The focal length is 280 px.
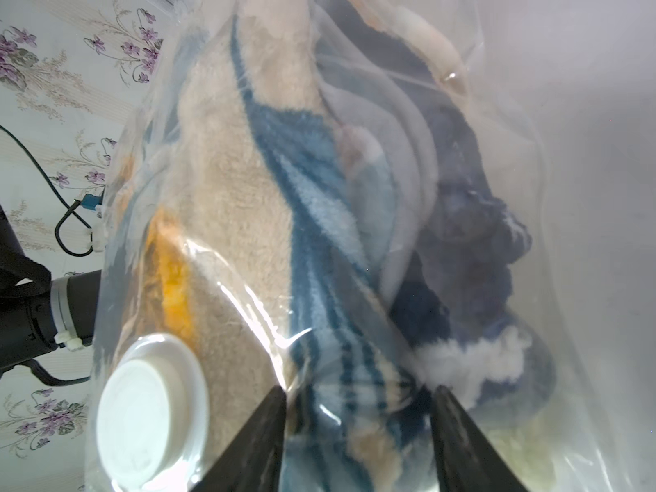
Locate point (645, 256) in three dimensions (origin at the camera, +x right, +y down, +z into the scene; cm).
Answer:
(12.7, 0.4, 9.9)

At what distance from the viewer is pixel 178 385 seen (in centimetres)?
9.7

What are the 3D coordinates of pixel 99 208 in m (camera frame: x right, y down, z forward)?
(-0.408, -0.064, 0.536)

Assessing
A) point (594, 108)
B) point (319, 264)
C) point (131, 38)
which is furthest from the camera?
point (131, 38)

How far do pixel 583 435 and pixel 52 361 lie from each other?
75.8 cm

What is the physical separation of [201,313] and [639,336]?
167 mm

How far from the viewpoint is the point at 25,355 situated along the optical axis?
0.265 meters

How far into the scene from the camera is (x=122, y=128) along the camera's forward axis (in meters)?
0.528

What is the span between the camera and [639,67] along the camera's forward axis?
0.108 metres

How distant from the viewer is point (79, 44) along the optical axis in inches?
18.61

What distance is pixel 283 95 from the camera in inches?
3.81

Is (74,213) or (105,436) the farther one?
(74,213)

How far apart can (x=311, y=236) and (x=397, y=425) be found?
6.1 cm

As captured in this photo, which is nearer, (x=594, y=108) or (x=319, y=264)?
(x=319, y=264)

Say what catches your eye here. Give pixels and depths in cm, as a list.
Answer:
- cap (149,404): 9.7 cm

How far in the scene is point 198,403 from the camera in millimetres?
96

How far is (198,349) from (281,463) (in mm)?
45

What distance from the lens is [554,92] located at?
0.130 metres
